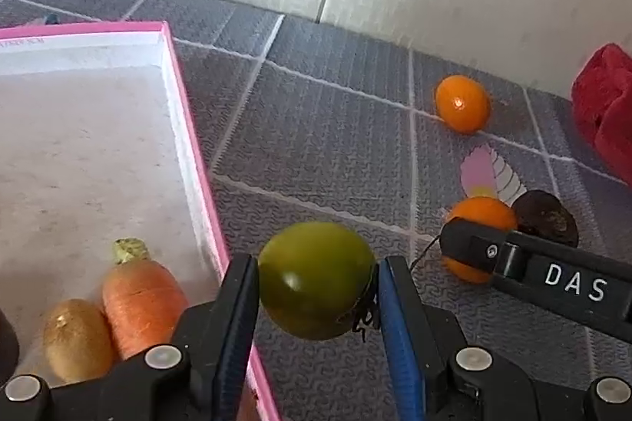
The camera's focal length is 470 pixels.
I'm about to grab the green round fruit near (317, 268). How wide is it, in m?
0.029 m
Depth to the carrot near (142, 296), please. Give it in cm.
14.0 cm
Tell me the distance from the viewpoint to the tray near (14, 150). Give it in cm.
19.8 cm
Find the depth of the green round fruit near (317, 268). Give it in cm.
11.4 cm
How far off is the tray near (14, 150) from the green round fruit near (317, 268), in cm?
17.3 cm
